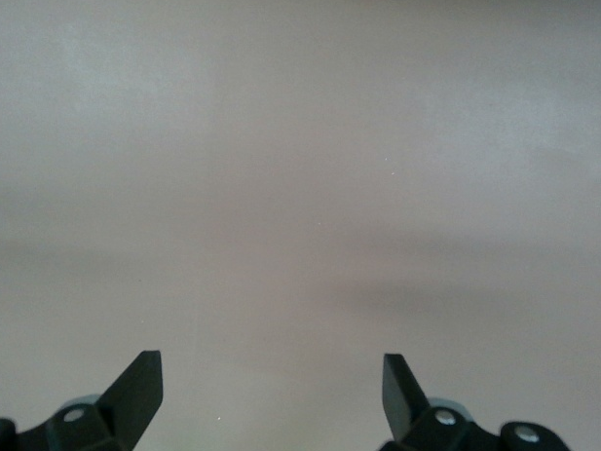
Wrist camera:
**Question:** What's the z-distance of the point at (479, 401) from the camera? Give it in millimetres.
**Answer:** Roughly 630 millimetres.

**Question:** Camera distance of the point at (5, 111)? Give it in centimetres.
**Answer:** Roughly 50.2 centimetres.

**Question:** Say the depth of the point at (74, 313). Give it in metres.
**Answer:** Roughly 0.569 metres.

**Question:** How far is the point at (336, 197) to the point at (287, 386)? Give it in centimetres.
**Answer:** Roughly 31.7 centimetres.

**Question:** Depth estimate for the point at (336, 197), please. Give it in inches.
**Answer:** Roughly 21.5 inches.

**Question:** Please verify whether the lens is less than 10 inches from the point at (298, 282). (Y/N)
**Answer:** N.

